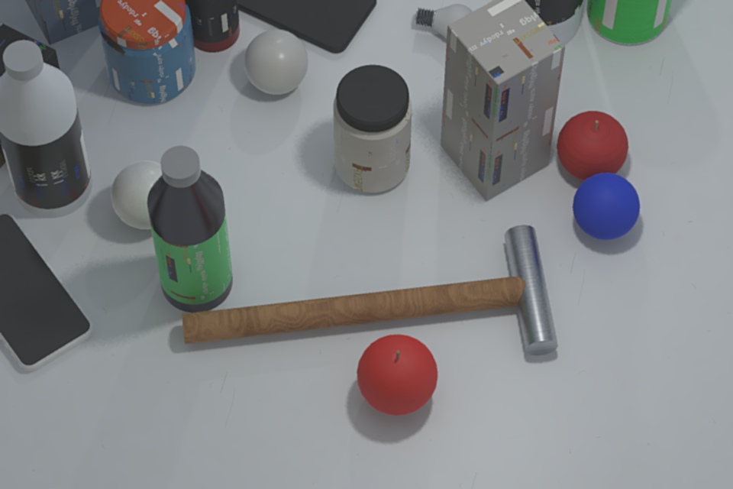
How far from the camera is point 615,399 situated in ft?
5.620

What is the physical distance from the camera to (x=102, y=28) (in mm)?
1800

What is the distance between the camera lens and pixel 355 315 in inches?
68.04

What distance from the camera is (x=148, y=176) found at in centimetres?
175.2

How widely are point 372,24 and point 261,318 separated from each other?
0.328 metres

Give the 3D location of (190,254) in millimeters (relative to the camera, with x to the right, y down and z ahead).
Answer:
(-140, 8, 1667)

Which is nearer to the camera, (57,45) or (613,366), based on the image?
(613,366)

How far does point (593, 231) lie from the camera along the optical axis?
1757 millimetres

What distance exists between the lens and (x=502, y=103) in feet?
5.520

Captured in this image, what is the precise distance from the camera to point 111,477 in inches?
66.07

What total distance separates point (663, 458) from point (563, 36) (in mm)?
408

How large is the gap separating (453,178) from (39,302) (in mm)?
370

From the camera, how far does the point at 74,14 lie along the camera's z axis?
1870 mm

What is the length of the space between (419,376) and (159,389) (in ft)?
0.718

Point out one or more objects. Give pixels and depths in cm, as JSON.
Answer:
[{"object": "ball", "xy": [276, 62], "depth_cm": 181.7}, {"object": "box", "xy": [500, 95], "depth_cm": 166.9}]

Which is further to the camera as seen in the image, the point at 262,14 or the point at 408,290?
the point at 262,14

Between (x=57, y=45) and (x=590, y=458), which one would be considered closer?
(x=590, y=458)

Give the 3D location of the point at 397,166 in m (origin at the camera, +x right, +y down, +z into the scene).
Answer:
(0.026, -0.066, 1.783)
